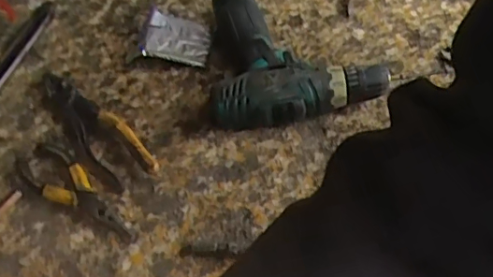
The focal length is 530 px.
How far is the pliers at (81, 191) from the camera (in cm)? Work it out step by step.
Edges: (37, 144), (132, 239)
Actual size across the view: about 13.6 cm
Apparent size = sqrt((132 - 37)^2 + (239 - 144)^2) = 134 px
Depth = focal length * actual size / apparent size = 530 * 13.6 / 134 = 53.8 cm
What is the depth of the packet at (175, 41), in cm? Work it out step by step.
Edges: (142, 29), (210, 48)
Actual size across the view: about 8.4 cm
Apparent size = sqrt((210 - 142)^2 + (48 - 29)^2) = 71 px
Depth = focal length * actual size / apparent size = 530 * 8.4 / 71 = 62.7 cm
